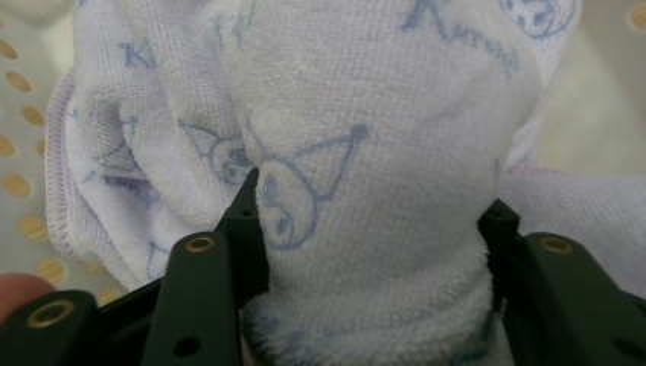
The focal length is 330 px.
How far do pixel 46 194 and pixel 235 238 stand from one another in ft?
0.273

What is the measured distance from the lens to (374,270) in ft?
0.224

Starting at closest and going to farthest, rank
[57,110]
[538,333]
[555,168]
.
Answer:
[538,333] → [555,168] → [57,110]

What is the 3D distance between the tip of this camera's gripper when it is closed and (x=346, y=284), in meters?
0.046

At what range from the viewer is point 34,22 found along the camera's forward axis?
0.471ft

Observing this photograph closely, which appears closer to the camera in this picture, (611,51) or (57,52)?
(611,51)

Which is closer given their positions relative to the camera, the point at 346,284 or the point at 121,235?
the point at 346,284

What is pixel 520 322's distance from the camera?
6.8cm

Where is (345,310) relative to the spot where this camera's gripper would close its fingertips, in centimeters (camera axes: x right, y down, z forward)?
(-0.6, 2.0, -4.4)

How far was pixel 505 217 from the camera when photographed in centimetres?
7.7

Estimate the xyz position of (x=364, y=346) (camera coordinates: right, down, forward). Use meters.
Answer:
(0.009, 0.033, 0.065)

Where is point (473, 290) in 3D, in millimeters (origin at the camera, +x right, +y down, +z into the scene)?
(32, 23, 69)

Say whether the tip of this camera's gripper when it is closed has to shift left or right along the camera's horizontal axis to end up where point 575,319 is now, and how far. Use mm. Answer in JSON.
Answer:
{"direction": "right", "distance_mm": 29}

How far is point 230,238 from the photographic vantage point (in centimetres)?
7.7

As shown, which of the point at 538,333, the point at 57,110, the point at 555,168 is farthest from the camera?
the point at 57,110

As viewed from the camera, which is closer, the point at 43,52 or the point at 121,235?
the point at 121,235

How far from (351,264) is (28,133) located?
12.8 cm

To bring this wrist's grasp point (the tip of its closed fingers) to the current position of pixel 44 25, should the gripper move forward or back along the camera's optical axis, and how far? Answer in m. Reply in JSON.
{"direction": "forward", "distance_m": 0.033}

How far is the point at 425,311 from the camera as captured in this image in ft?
0.219

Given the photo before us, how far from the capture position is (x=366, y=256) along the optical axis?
67 millimetres

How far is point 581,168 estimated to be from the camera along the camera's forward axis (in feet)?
0.377

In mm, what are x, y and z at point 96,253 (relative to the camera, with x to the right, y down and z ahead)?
(-78, 25, 113)

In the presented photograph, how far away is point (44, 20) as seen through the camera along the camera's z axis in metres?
0.145

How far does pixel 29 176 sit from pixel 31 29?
0.077 metres

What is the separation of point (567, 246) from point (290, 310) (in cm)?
6.1

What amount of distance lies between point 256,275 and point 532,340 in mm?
59
